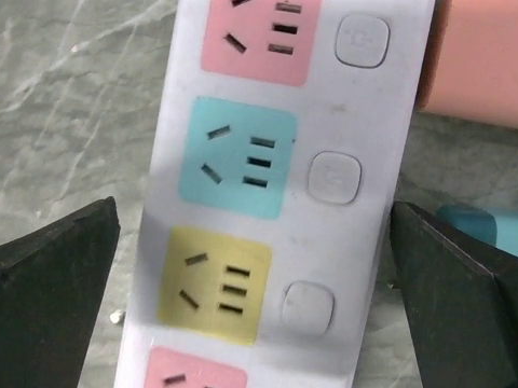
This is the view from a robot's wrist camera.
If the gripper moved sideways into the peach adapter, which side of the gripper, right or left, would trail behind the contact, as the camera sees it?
left
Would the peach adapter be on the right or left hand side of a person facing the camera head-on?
left
